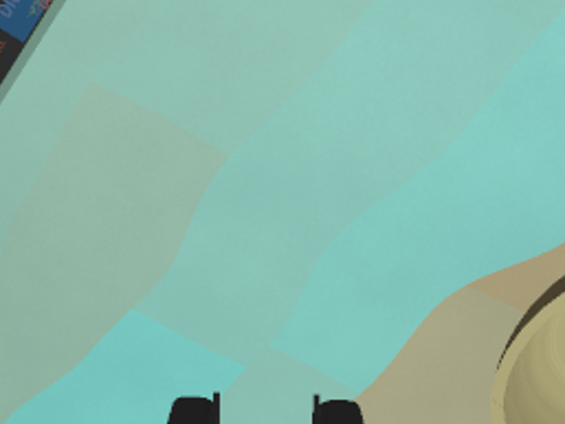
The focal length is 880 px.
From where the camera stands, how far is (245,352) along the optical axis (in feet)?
0.741

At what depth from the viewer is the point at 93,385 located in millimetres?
232

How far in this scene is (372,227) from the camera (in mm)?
204

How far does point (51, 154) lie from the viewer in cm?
19.3
